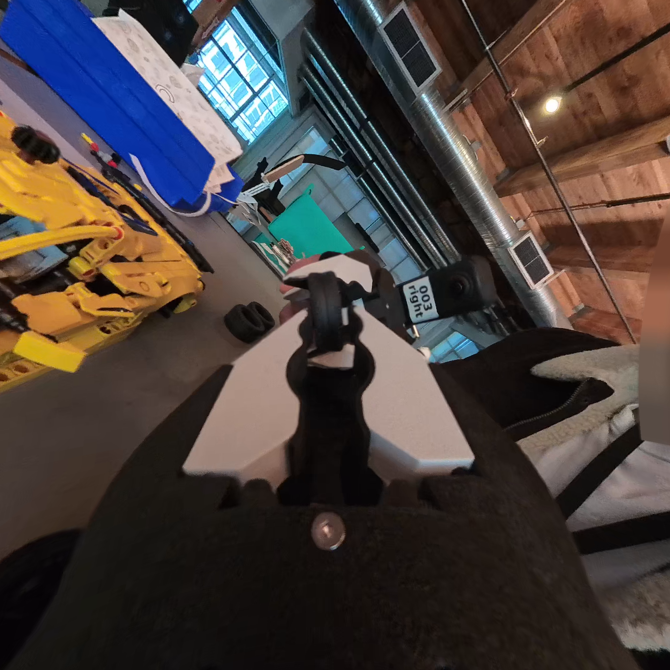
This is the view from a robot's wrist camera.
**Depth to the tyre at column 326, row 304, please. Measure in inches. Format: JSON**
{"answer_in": 5.1}

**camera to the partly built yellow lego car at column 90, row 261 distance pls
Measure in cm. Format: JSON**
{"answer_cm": 13.6}

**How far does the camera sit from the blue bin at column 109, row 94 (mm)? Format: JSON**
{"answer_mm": 378}

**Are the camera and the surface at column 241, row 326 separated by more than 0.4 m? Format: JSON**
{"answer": false}

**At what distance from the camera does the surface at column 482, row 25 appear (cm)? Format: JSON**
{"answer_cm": 273.2}

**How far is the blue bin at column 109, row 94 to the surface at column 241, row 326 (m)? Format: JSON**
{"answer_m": 0.379}

